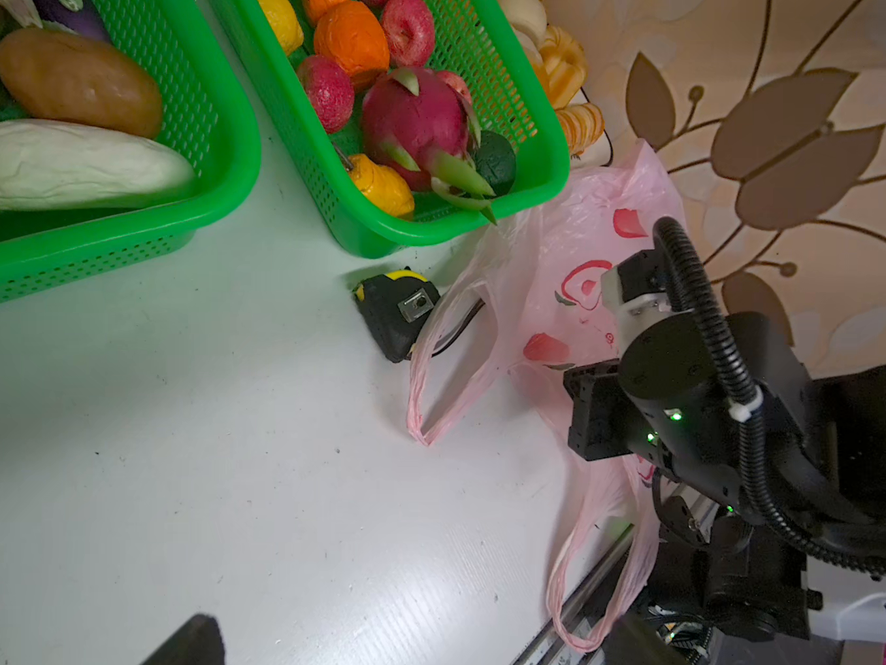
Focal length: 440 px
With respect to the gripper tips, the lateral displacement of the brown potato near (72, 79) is 208 mm to the left.
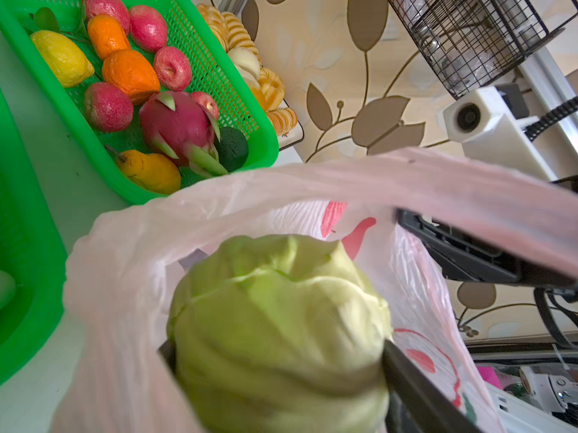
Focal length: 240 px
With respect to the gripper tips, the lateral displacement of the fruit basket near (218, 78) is 98 mm to the left.
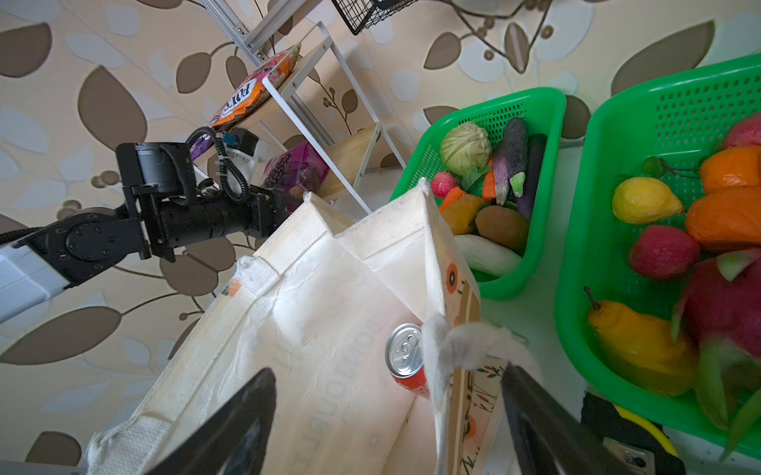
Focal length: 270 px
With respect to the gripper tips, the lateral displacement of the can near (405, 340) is 20 mm to the right.
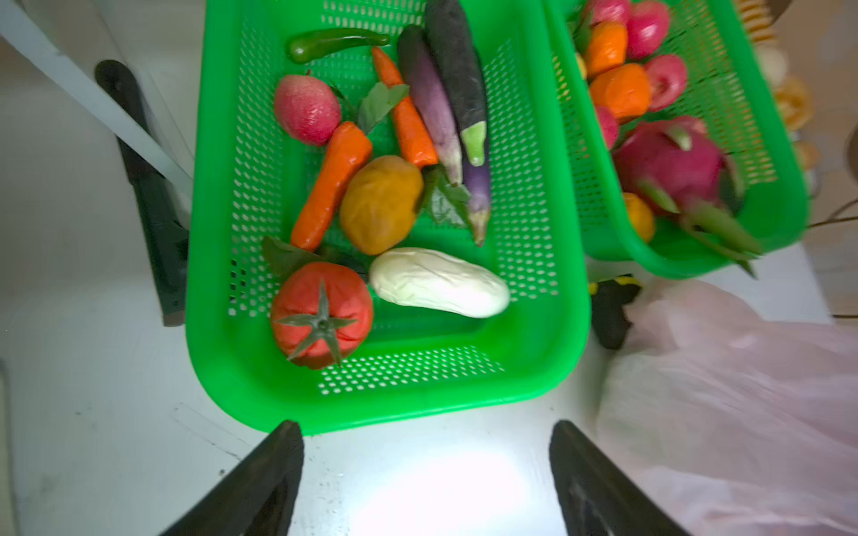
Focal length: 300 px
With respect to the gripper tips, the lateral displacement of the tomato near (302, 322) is 84 mm to the left.
